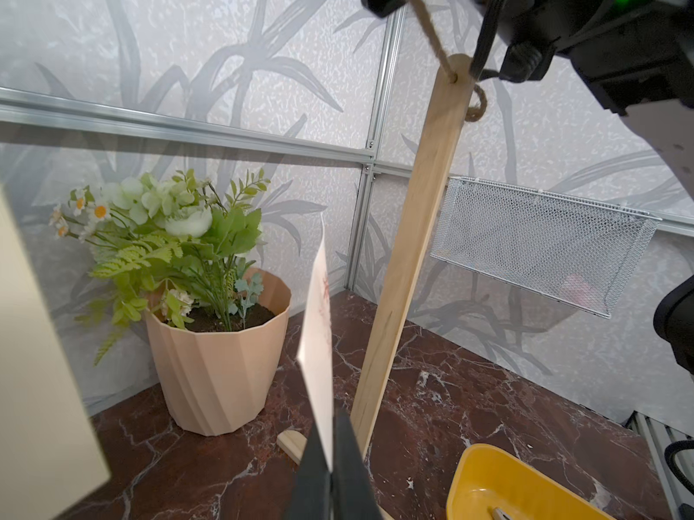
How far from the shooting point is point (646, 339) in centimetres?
62.4

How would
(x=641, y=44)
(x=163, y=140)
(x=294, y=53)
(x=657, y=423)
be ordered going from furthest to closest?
1. (x=657, y=423)
2. (x=294, y=53)
3. (x=163, y=140)
4. (x=641, y=44)

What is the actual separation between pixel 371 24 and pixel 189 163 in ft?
1.845

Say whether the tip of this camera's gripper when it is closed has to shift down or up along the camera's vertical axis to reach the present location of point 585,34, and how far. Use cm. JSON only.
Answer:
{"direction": "up", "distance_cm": 17.1}

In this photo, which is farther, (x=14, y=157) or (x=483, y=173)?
(x=483, y=173)

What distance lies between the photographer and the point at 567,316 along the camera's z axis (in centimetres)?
68.9

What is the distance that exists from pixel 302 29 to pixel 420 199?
0.505 m

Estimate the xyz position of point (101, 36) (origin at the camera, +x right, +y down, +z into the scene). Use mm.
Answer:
(-292, -249, 327)

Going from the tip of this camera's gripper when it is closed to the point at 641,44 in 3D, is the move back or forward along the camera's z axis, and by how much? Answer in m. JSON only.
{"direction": "forward", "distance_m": 0.068}

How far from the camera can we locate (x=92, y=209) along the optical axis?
0.819 ft

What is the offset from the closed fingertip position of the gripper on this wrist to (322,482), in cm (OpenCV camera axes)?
(0.0, -0.3, -3.0)

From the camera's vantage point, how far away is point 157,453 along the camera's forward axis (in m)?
0.376

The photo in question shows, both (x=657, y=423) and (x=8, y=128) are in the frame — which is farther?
(x=657, y=423)

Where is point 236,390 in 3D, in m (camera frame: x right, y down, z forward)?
(-0.148, 0.163, 0.380)

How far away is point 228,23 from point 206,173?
0.718 feet

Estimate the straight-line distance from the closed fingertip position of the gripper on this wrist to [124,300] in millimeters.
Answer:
316

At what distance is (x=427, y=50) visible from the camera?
746 mm

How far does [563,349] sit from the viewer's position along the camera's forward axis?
70.5 centimetres

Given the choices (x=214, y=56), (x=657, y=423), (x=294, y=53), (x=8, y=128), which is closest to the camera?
(x=8, y=128)

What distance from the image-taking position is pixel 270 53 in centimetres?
51.7

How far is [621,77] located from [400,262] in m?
0.179

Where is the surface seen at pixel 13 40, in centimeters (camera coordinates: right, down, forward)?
(-33.8, -20.8, 27.4)

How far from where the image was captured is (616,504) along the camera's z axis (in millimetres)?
453

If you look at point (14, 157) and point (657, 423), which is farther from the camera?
point (657, 423)

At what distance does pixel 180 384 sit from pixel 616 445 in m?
0.746

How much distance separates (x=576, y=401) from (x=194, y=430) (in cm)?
81.0

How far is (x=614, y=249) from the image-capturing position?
1.949 feet
